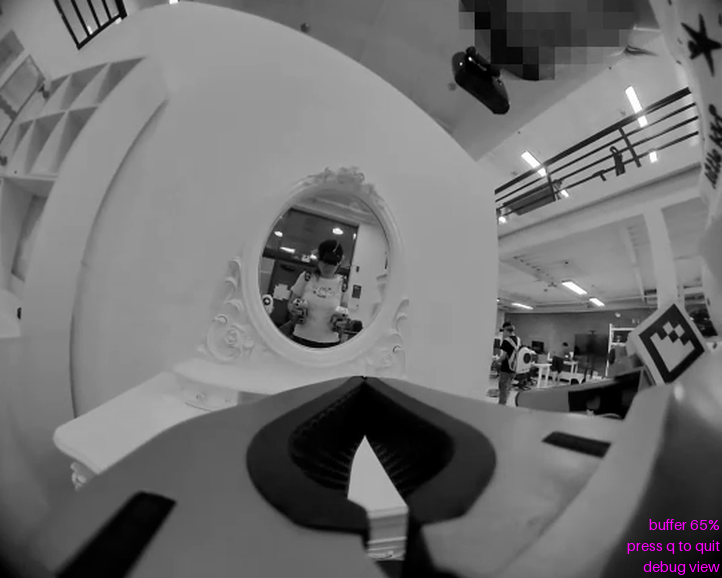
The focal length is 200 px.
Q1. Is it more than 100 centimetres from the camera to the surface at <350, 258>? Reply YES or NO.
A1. NO

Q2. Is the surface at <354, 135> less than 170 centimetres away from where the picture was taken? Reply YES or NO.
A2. YES

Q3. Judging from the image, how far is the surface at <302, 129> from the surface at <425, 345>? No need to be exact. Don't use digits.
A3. one hundred three centimetres

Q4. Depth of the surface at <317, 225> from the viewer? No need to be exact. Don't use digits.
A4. seventy centimetres

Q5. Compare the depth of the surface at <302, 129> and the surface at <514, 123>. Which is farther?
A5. the surface at <514, 123>

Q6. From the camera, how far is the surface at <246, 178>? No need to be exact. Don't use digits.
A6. sixty-two centimetres

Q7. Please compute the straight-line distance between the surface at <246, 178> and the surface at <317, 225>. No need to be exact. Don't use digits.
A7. thirty-two centimetres

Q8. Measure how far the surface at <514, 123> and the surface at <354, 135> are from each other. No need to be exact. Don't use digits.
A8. five hundred twenty-nine centimetres

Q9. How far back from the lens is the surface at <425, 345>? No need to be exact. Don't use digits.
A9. seventy-seven centimetres

